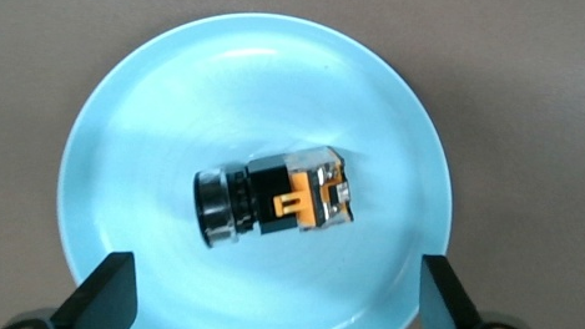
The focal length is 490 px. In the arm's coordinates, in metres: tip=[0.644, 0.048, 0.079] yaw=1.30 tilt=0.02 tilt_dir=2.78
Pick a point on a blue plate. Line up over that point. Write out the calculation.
Blue plate: at (154, 107)
Where the gripper would land: (284, 235)
Gap right in the picture: about -0.061 m
Gap up in the picture: about 0.055 m
Picture right, in the arm's axes = (cos(yaw), sin(yaw)) = (cos(1.30), sin(1.30)) = (0.267, 0.964)
Picture up, in the arm's axes = (-sin(yaw), cos(yaw)) = (-0.964, 0.267)
Move = gap right * picture right + gap up * picture up = -0.061 * (0.267, 0.964) + 0.055 * (-0.964, 0.267) = (-0.069, -0.044) m
Target = tip + move = (0.644, 0.048) + (-0.069, -0.044) = (0.575, 0.004) m
Length of the move = sqrt((-0.069)^2 + (-0.044)^2) = 0.082 m
Already lined up (within 0.02 m)? 0.082 >= 0.02, so no
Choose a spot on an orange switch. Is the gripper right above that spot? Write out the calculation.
Orange switch: at (280, 201)
Where the gripper would land: (284, 235)
Gap right in the picture: about -0.001 m
Gap up in the picture: about 0.016 m
Picture right, in the arm's axes = (cos(yaw), sin(yaw)) = (cos(1.30), sin(1.30)) = (0.267, 0.964)
Picture up, in the arm's axes = (-sin(yaw), cos(yaw)) = (-0.964, 0.267)
Move = gap right * picture right + gap up * picture up = -0.001 * (0.267, 0.964) + 0.016 * (-0.964, 0.267) = (-0.016, 0.003) m
Target = tip + move = (0.644, 0.048) + (-0.016, 0.003) = (0.628, 0.051) m
Length of the move = sqrt((-0.016)^2 + 0.003^2) = 0.016 m
Lined up (within 0.02 m)? 0.016 < 0.02, so yes
